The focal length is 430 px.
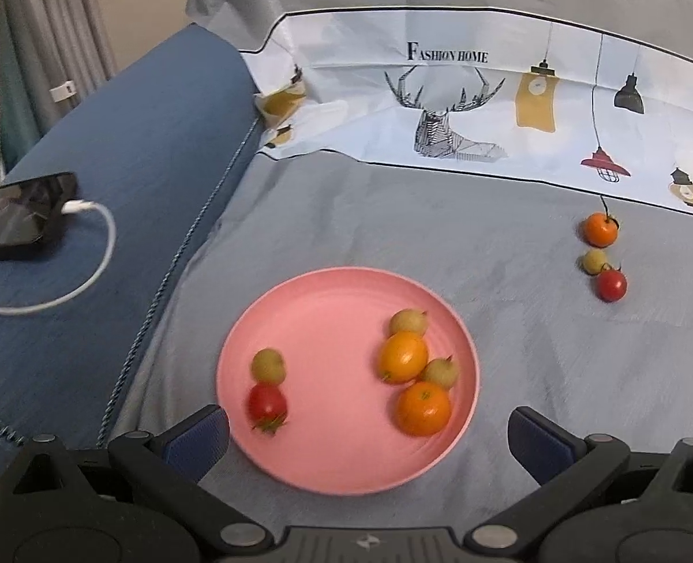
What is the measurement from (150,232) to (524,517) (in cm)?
35.8

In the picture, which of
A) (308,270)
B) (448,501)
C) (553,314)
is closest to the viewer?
(448,501)

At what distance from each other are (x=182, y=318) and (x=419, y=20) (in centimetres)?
50.8

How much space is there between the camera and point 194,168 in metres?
0.415

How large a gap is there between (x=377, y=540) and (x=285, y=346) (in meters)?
0.297

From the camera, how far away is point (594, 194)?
47.8 cm

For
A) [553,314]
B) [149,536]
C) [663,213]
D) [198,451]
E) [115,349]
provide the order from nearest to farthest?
[149,536]
[198,451]
[115,349]
[553,314]
[663,213]

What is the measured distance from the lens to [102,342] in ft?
0.923

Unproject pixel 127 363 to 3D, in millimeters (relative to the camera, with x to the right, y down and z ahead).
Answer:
(-177, 63, 309)

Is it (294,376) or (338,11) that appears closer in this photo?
(294,376)

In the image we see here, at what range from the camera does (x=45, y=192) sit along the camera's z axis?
0.255 metres

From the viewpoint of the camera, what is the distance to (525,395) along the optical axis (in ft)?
1.018

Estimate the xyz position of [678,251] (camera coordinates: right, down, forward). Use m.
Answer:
(0.399, -0.043, 0.404)

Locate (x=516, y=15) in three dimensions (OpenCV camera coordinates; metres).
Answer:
(0.230, -0.379, 0.486)

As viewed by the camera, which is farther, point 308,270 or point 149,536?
point 308,270

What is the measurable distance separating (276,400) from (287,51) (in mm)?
464

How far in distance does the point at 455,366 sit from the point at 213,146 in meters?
0.346

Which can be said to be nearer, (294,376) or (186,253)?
(294,376)

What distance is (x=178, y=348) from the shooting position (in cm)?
34.0

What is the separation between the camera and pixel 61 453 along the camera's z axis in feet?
0.253

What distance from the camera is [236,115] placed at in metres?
0.502

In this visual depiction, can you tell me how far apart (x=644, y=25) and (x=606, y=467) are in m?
0.708

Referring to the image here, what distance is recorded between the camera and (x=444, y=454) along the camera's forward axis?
265 mm
